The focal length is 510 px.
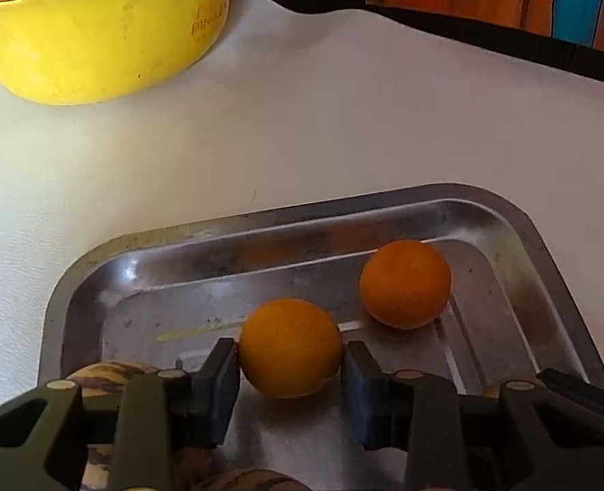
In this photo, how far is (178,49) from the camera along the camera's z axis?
273 mm

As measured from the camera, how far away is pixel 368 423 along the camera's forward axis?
108 mm

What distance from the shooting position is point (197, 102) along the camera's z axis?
0.948ft

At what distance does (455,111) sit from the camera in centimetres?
28.9

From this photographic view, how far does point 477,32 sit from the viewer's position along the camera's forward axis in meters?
0.581

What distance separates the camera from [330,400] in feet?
0.571

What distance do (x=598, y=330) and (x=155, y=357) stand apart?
0.187 meters

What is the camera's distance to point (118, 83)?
0.880ft

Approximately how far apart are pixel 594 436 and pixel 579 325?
0.358ft

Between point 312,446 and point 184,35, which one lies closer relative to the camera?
point 312,446

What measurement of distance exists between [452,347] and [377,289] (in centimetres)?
3.9

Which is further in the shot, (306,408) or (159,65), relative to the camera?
(159,65)

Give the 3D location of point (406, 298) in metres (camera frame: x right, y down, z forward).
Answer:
(0.037, 0.019, 0.174)

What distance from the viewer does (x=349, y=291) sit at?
202 mm

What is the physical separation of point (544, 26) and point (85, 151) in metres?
0.565

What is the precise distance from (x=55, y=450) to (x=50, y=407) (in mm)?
13

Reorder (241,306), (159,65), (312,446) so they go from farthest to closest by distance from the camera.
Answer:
(159,65), (241,306), (312,446)

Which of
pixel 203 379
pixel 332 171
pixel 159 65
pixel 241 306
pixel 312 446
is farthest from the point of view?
pixel 159 65

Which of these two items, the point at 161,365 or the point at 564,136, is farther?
the point at 564,136

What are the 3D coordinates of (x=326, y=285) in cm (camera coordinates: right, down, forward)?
(1.0, 1.6, 20.4)

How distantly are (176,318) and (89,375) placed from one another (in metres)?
0.065

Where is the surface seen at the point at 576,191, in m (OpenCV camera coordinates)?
(0.151, -0.028, 0.249)

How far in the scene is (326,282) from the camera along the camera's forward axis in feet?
0.673
